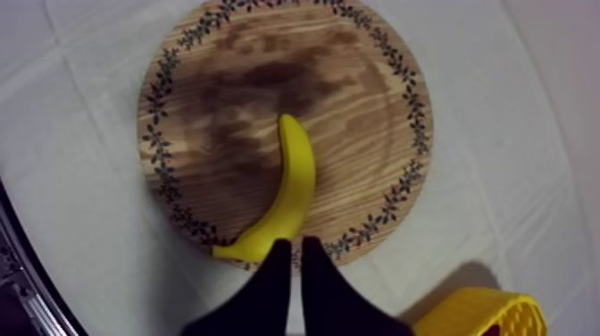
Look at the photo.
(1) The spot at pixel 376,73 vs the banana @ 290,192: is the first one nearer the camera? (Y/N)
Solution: N
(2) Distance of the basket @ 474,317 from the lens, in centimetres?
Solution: about 29.5 centimetres
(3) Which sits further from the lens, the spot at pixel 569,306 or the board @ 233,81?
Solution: the spot at pixel 569,306
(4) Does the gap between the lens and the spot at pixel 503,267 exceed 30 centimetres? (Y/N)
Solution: Y
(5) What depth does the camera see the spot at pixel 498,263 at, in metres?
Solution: about 0.401 metres
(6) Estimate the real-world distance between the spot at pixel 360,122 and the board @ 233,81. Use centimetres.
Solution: about 13.4 centimetres
